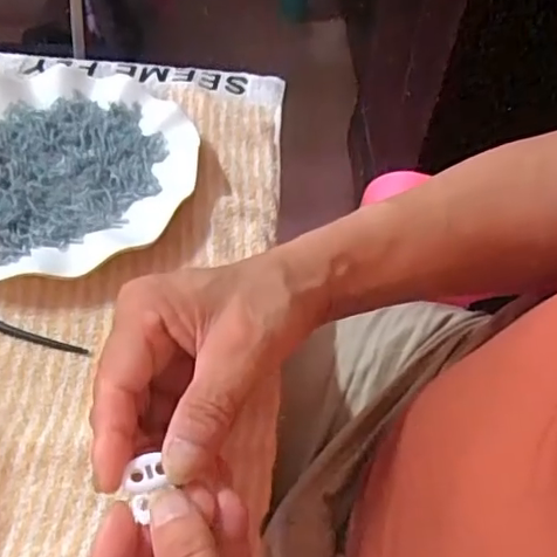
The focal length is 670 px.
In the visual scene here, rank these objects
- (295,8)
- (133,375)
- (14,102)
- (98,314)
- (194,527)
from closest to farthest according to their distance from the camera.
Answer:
1. (194,527)
2. (133,375)
3. (98,314)
4. (14,102)
5. (295,8)

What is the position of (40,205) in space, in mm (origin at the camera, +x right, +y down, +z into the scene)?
(-148, -45, 409)

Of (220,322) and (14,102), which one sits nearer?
(220,322)

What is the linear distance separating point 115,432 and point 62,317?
12.3 cm

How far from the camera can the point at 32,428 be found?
0.33 meters

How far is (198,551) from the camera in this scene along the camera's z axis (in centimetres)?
23.8

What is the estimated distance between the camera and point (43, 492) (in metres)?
0.32

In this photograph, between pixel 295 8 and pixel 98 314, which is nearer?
pixel 98 314

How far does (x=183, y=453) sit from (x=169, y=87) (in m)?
0.33

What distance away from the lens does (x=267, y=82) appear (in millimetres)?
525

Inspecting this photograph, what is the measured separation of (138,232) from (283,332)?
0.15 meters

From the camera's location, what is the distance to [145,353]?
0.921 feet

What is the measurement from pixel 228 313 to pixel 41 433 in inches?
4.93

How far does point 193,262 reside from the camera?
401 mm

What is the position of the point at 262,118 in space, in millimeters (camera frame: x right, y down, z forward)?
(-12, -119, 496)

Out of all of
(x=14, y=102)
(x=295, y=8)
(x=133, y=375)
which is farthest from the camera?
(x=295, y=8)

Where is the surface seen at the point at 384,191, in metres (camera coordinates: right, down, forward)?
(0.075, -0.062, 0.475)

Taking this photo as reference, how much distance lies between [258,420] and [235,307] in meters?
0.08

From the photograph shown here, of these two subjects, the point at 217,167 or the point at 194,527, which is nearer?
the point at 194,527

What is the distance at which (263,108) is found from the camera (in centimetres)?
50.4

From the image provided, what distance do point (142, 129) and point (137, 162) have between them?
0.03 metres

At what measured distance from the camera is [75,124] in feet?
1.48

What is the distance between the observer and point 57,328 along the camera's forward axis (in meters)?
0.37
